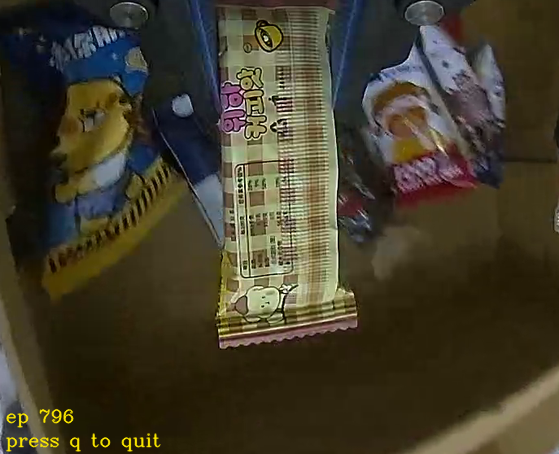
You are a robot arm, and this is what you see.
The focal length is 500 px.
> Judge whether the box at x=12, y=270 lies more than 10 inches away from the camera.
Nope
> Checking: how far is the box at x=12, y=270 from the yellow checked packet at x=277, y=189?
Approximately 2.9 inches
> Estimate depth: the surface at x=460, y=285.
Approximately 11.7 inches
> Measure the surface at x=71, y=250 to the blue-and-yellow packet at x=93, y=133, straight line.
Approximately 1.7 inches
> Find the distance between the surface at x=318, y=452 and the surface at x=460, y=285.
Approximately 6.7 inches
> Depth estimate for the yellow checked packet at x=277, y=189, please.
Approximately 4.8 inches
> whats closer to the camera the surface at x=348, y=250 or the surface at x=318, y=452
The surface at x=318, y=452
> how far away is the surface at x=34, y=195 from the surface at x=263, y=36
Approximately 4.2 inches
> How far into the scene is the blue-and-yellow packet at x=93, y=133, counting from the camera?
Approximately 6.4 inches
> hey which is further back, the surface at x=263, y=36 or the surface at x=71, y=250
The surface at x=71, y=250
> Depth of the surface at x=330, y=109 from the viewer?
Approximately 4.6 inches
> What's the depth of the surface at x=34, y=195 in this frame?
Approximately 6.5 inches
